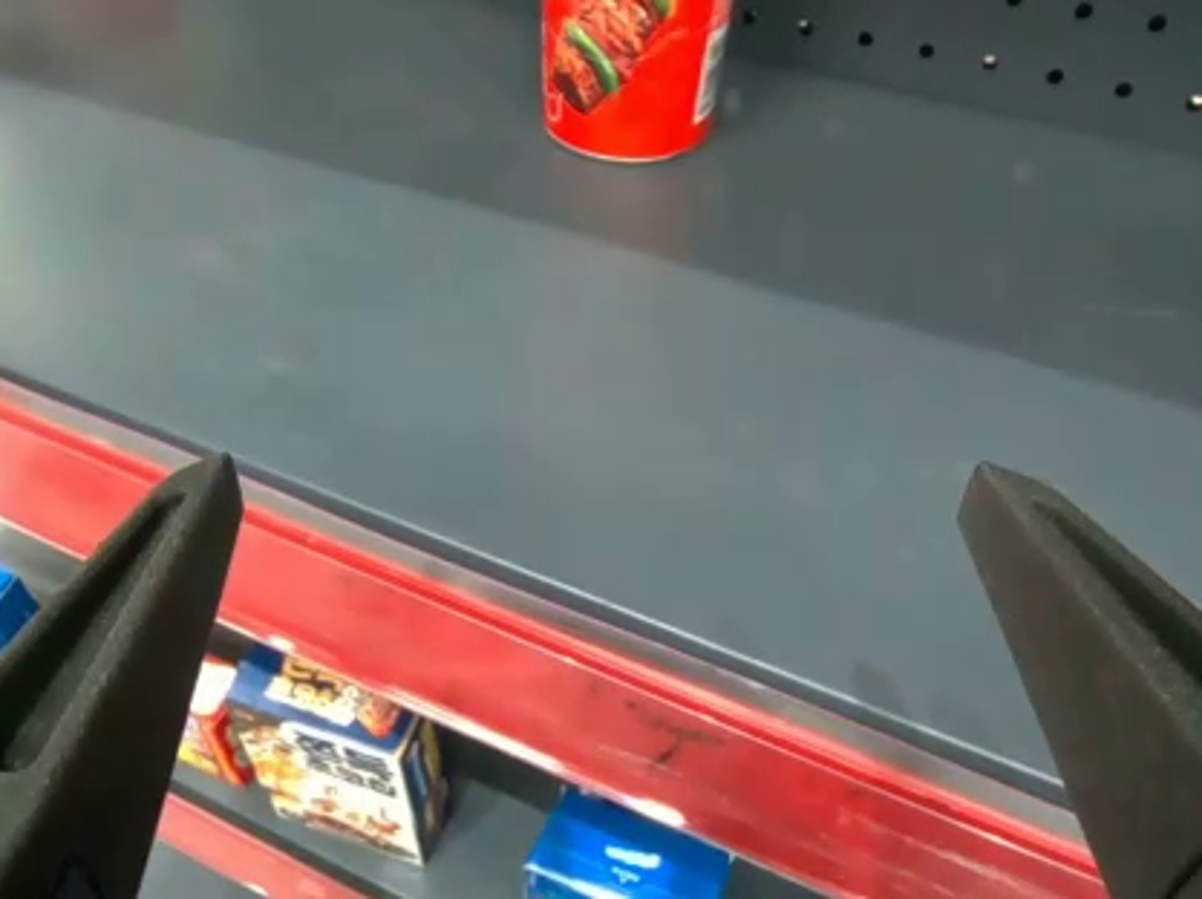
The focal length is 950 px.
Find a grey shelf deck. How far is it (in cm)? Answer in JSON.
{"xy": [655, 378], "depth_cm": 30.8}
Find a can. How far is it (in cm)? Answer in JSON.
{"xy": [632, 47], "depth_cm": 34.1}
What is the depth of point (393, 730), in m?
0.488
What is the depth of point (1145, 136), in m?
0.388
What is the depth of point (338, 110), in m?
0.394
